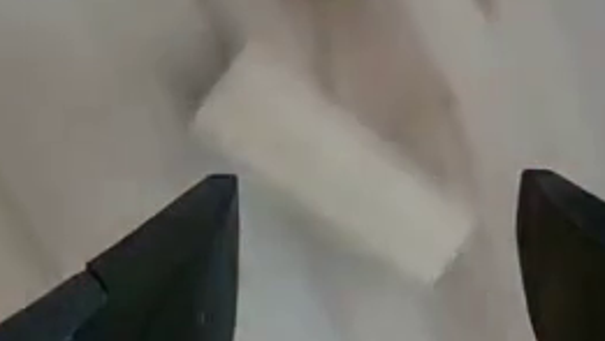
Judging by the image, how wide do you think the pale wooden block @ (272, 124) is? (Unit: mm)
24 millimeters.
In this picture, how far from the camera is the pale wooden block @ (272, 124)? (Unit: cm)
17.8 centimeters.
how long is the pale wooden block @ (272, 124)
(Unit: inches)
2.9 inches.
